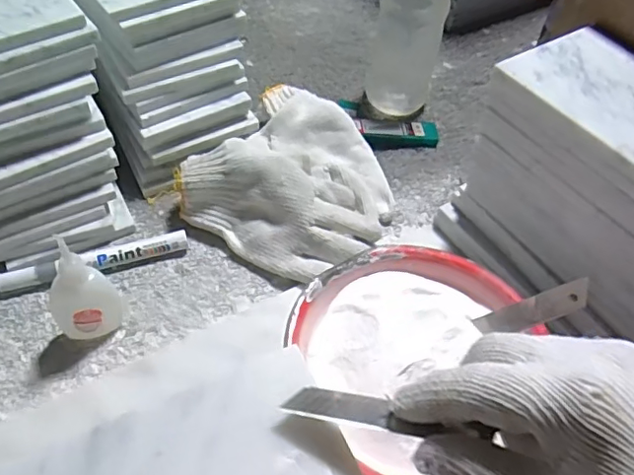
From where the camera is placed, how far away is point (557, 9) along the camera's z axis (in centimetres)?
44.5

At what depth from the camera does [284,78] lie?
2.034ft

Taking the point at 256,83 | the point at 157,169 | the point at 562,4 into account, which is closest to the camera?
the point at 562,4

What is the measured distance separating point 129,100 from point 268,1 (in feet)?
1.138

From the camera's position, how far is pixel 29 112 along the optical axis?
0.388 meters

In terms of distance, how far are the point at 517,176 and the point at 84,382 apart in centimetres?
33.0

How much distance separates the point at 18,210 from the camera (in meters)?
0.410

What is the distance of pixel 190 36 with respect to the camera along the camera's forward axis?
454mm

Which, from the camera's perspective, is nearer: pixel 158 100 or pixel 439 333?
pixel 439 333

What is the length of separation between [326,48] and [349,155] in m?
0.204

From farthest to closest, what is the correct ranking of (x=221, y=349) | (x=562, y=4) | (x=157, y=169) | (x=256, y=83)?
(x=256, y=83)
(x=157, y=169)
(x=562, y=4)
(x=221, y=349)

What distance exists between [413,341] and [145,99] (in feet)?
0.926

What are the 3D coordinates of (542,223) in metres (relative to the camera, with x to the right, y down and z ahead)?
(0.156, -0.010, 0.401)

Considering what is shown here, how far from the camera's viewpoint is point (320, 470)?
27.8 centimetres

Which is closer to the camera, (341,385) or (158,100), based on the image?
(341,385)

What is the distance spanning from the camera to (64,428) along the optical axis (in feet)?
1.119

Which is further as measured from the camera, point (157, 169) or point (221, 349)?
point (157, 169)

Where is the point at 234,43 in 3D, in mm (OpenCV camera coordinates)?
(-70, -163, 476)

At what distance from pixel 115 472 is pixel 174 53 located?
32.0 cm

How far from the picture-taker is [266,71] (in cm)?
62.6

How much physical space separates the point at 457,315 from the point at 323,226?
0.394 ft

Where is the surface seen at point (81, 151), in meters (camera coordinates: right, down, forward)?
(-0.177, -0.065, 0.418)

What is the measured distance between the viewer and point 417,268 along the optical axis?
406 millimetres
